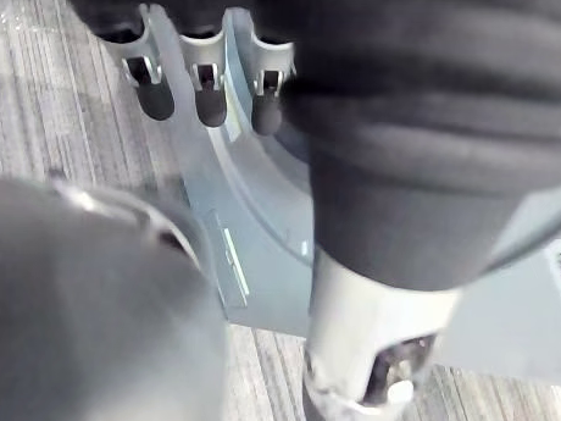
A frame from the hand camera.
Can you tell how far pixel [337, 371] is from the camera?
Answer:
about 8.4 centimeters
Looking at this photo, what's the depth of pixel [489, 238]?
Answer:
about 6.6 centimeters
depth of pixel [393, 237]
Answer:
about 6.6 centimeters
